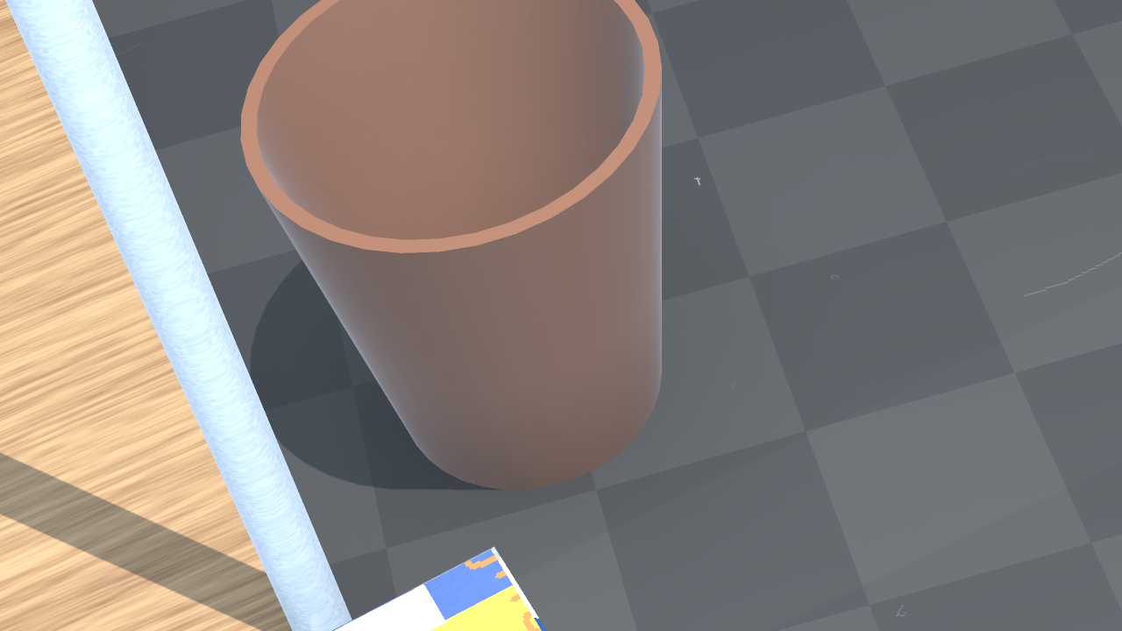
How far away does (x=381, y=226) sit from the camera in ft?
1.617

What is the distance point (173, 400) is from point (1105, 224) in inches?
7.69

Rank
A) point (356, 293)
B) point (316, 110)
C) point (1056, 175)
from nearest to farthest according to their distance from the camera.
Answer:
point (356, 293), point (316, 110), point (1056, 175)

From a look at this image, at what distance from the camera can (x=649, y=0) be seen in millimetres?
575

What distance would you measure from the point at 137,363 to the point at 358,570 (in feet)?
0.241

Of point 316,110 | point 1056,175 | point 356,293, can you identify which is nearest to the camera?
point 356,293

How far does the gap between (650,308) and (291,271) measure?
10.2 centimetres

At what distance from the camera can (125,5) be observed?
1.986 feet

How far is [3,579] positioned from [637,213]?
150 millimetres

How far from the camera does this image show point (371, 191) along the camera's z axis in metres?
0.488

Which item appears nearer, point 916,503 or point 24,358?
point 916,503

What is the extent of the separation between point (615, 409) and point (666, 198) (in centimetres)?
7.1

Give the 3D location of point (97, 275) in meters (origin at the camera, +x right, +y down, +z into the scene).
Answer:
(-0.101, -0.009, 0.539)

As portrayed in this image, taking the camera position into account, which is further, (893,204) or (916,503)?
(893,204)

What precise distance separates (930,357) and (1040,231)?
39 mm

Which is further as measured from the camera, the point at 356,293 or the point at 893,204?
the point at 893,204

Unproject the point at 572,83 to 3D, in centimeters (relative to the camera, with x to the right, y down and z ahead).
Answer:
(0.2, -4.5, 47.8)

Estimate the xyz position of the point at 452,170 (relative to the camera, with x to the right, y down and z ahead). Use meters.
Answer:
(-0.022, -0.029, 0.498)

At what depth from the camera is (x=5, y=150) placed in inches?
22.44

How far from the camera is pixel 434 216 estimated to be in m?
0.502

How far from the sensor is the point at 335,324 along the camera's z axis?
0.526 m

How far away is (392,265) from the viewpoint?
42.4 cm

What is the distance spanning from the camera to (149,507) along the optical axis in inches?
19.48
